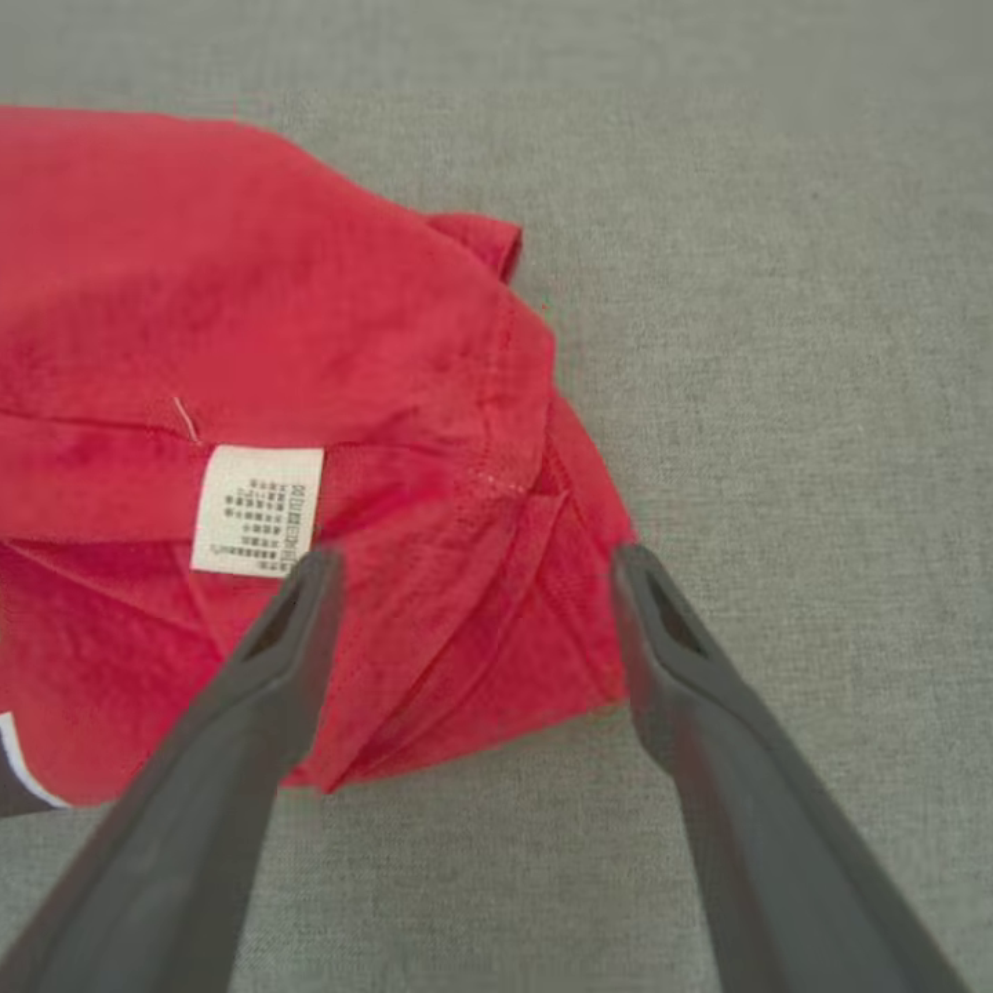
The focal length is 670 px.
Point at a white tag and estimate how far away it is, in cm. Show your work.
Location: (261, 480)
Edges: (248, 575), (265, 448)
Span in the image = sqrt((265 - 248)^2 + (575 - 448)^2) = 128 px
Physical span ≈ 3.1 cm
Depth = focal length * physical span / span in the image = 670 * 3.1 / 128 = 16.2 cm
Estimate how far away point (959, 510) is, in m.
0.183
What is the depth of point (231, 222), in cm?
16.2
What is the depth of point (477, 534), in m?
0.162
